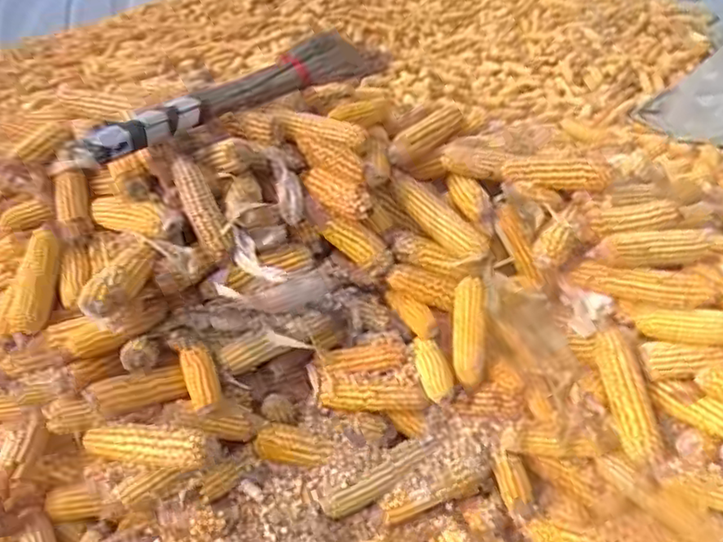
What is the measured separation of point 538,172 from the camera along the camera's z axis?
939 mm

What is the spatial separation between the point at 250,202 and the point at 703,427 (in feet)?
2.202

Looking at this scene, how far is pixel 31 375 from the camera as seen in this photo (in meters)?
0.907

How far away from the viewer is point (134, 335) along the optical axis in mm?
875

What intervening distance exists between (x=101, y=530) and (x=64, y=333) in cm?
27.4

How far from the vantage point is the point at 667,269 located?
0.875 metres

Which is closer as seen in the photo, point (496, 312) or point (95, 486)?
point (95, 486)

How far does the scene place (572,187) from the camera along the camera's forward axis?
93.2 cm

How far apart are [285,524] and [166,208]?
465 millimetres

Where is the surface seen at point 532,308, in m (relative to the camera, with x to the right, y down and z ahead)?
(0.250, 0.054, 0.910)

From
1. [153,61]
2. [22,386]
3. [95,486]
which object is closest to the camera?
[95,486]

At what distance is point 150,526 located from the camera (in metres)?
0.823

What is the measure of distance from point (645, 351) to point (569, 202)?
23.9 centimetres

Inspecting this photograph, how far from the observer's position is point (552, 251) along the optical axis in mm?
876

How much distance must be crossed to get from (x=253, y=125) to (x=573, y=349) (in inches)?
22.59

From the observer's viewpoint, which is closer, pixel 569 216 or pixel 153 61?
pixel 569 216

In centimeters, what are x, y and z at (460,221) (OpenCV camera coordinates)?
(15.2, -7.6, 95.3)

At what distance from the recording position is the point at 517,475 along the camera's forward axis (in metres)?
0.900

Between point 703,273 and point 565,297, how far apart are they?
0.611ft

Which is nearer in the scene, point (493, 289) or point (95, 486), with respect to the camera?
point (95, 486)

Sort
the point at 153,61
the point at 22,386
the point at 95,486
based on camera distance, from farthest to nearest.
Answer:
the point at 153,61, the point at 22,386, the point at 95,486

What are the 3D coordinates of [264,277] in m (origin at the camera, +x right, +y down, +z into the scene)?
(-0.133, 0.010, 0.857)

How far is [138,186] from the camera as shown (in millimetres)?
853
